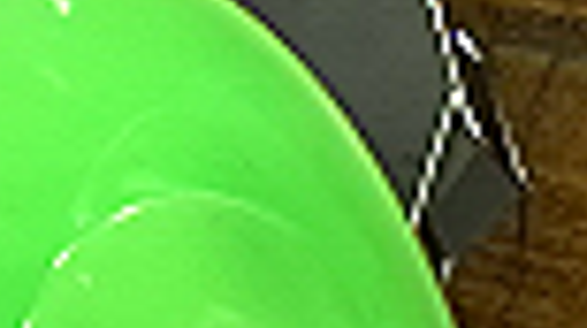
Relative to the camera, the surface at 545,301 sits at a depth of 73.2 centimetres.
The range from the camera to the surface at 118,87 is 17.1 centimetres.
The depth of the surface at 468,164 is 60.8 centimetres.
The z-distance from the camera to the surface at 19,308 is 19.3 centimetres.
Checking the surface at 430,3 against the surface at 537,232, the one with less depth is the surface at 430,3.
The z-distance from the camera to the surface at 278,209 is 16.7 centimetres.
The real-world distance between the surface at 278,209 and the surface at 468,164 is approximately 46.9 centimetres.
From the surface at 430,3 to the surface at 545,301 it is 35.7 centimetres.
